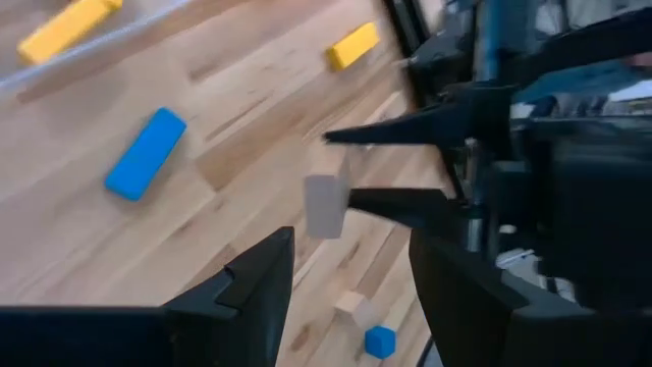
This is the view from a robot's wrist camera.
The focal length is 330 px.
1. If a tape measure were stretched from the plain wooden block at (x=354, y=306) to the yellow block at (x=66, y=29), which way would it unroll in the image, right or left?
left
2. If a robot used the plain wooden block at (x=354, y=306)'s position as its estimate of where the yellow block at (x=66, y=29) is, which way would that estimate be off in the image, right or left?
right
